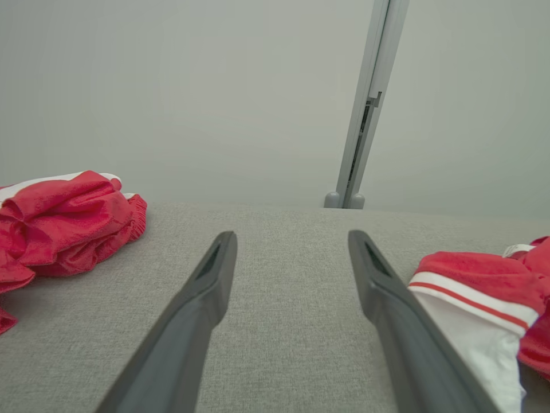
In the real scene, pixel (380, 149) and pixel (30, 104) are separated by 80.7 centimetres, point to point.
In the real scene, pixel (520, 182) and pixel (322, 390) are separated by 91.8 centimetres, point to point.
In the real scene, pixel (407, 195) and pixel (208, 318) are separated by 80.1 centimetres, point to point.
